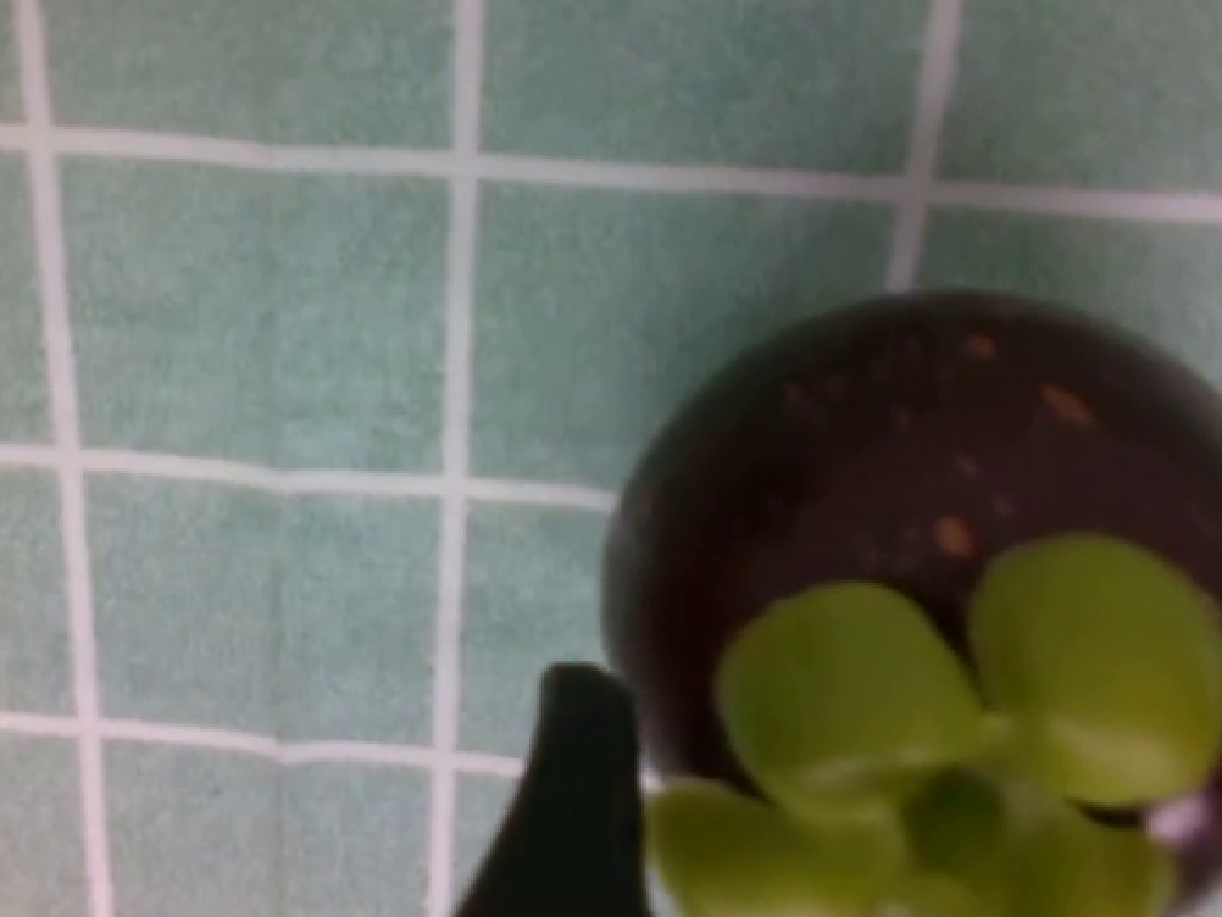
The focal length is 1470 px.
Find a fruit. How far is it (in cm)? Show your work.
Position in the image: (1098, 647)
Edges: (1063, 538), (1151, 802)
Apparent size = sqrt((1151 - 1063)^2 + (802 - 538)^2) = 278 px
Real size: about 2.1 cm
Depth = focal length * real size / apparent size = 1470 * 2.1 / 278 = 11.1 cm
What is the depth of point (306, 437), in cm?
17.7
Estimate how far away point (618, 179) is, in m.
0.162
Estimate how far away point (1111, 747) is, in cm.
11.3
